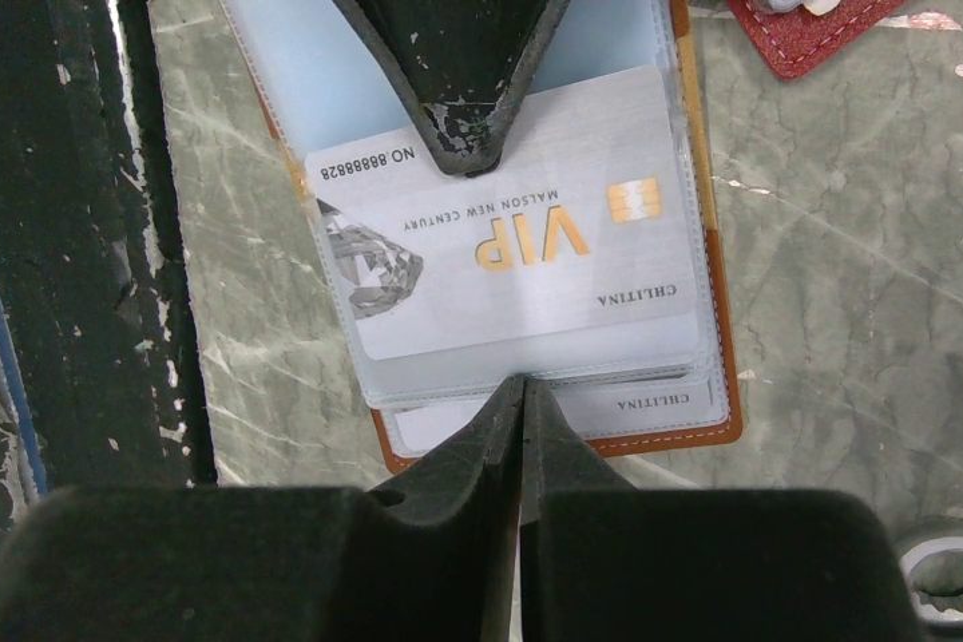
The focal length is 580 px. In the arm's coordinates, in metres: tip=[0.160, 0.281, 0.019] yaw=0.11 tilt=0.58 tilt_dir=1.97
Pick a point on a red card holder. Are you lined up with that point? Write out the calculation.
Red card holder: at (793, 36)
Where the gripper would land: (534, 371)
Gap right in the image ≈ 0.056 m
Gap up in the image ≈ 0.081 m
Image right, in the arm's axes = (cos(yaw), sin(yaw)) = (cos(0.11), sin(0.11)) = (0.994, 0.110)
Image up, in the arm's axes = (-sin(yaw), cos(yaw)) = (-0.110, 0.994)
Move = gap right × image right + gap up × image up = 0.056 × (0.994, 0.110) + 0.081 × (-0.110, 0.994) = (0.047, 0.087) m
New position = tip + move = (0.160, 0.281) + (0.047, 0.087) = (0.207, 0.368) m
Distance to move = √(0.047² + 0.087²) = 0.099 m
Lined up (within 0.02 m)? 0.099 ≥ 0.02, so no
